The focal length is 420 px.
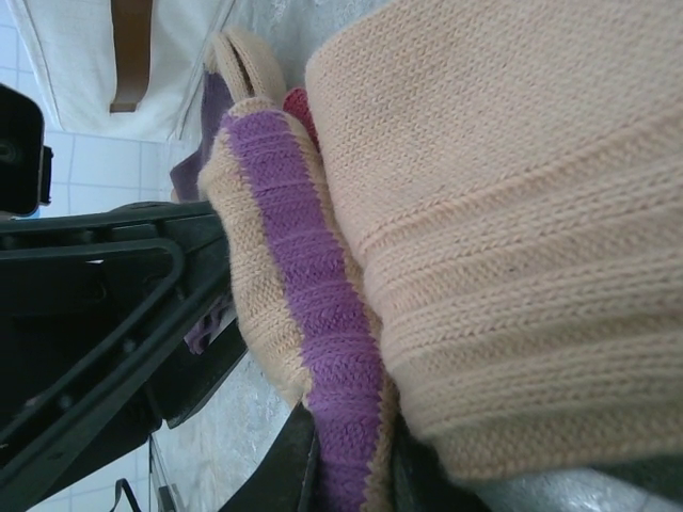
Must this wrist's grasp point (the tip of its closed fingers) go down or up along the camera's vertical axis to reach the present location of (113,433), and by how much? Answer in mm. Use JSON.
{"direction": "down", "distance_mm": 20}

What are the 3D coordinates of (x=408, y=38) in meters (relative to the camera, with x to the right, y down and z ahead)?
(0.011, -0.039, 0.074)

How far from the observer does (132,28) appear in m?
0.239

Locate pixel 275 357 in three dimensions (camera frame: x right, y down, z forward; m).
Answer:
(-0.014, 0.021, 0.086)

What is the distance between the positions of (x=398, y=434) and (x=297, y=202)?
2.06 inches

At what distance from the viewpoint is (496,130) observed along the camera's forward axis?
0.219ft

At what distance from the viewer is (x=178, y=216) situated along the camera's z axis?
0.315ft

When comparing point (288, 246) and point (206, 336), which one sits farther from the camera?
point (206, 336)

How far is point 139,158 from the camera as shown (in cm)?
70.6

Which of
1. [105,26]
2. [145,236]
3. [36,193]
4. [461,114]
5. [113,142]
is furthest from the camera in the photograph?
[113,142]

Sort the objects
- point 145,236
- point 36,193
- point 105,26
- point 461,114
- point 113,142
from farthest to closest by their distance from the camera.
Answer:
point 113,142 > point 105,26 > point 36,193 > point 145,236 > point 461,114

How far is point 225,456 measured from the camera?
249 millimetres

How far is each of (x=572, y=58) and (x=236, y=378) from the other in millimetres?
216

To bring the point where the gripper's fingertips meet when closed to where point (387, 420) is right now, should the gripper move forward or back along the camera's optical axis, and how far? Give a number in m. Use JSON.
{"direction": "back", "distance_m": 0.022}

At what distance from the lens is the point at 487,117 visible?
68mm

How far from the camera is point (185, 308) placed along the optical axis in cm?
8.5

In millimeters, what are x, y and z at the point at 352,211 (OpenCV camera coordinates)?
(1, -9, 85)

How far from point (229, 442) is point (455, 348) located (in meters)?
0.217

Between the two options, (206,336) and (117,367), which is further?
(206,336)

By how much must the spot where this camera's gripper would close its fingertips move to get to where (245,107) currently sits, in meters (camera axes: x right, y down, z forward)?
(-0.026, -0.071, 0.006)

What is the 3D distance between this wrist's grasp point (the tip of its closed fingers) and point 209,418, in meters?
0.233

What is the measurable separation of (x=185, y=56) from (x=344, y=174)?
0.262 m

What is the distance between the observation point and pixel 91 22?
0.235 m

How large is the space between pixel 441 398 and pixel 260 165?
63mm

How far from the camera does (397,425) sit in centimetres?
7.3

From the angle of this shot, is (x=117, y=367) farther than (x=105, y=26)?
No

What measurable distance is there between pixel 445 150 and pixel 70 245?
85mm
